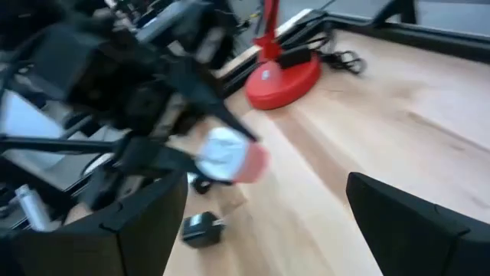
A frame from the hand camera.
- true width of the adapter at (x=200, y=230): 53 mm
